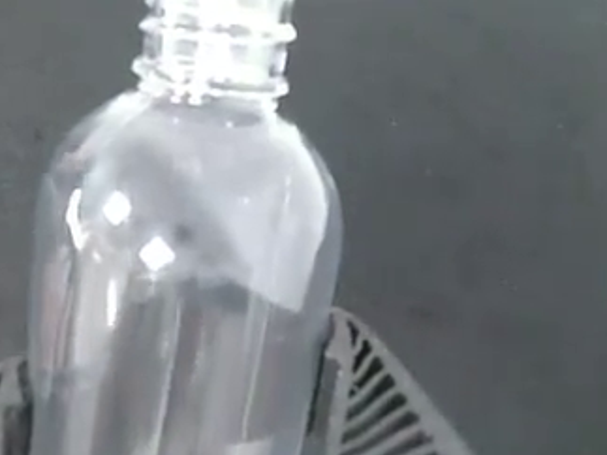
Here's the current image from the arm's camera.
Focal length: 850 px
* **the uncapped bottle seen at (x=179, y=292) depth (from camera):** 0.110m
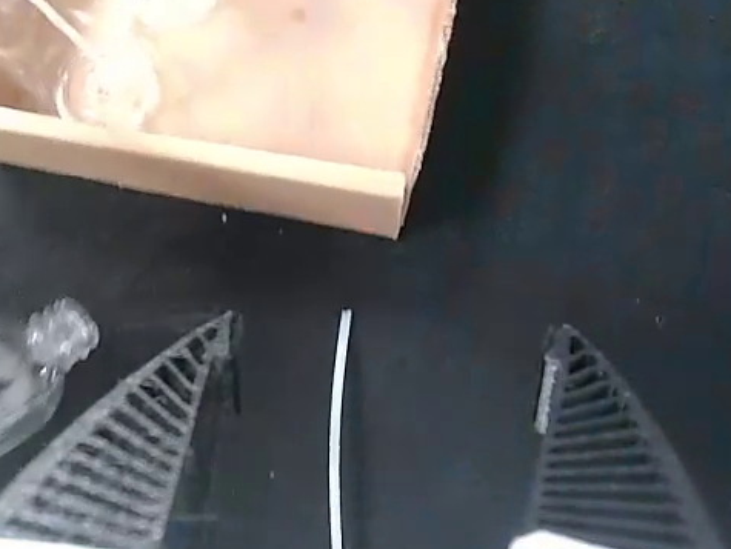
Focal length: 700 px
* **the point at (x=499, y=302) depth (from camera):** 0.226m
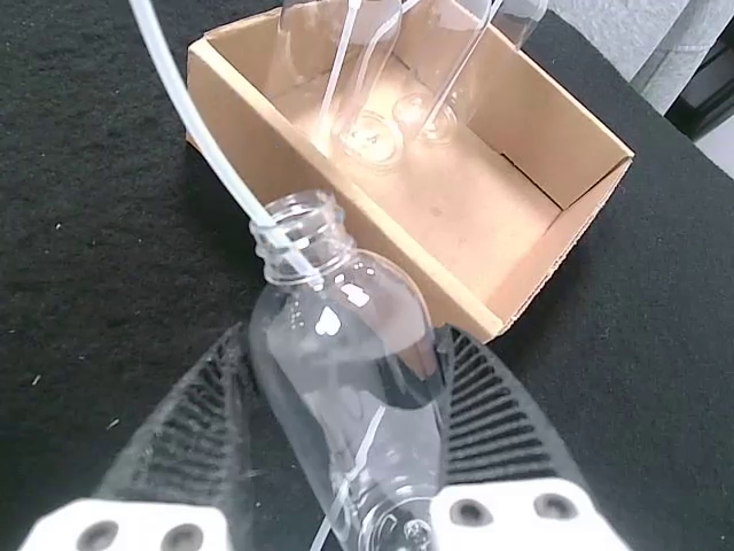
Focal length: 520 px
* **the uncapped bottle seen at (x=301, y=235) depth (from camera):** 0.123m
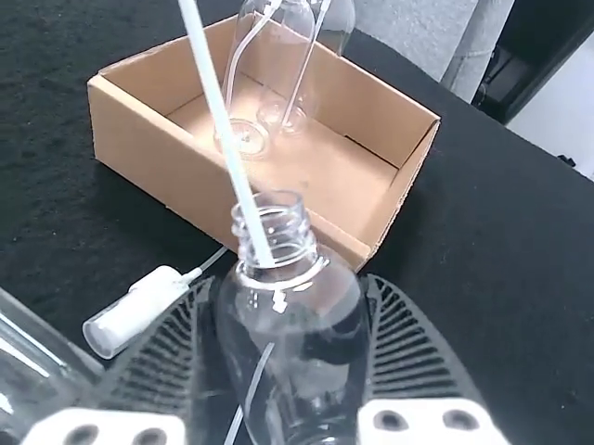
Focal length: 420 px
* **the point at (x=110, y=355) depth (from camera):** 0.172m
